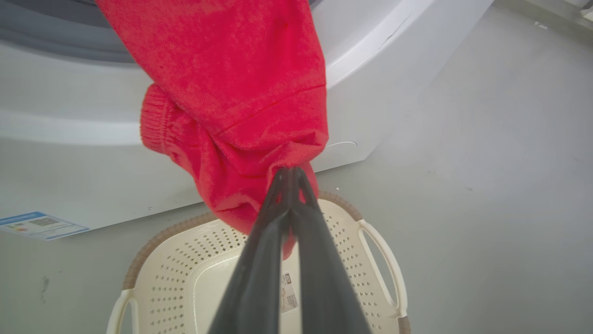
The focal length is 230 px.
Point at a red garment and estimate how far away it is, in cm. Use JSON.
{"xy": [227, 52], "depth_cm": 14.6}
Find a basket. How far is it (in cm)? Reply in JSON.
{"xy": [179, 272], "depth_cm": 34.5}
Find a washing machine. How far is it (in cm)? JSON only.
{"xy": [83, 176], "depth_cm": 24.6}
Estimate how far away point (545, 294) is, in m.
0.43
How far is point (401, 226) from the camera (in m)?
0.47
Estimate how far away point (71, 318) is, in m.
0.34
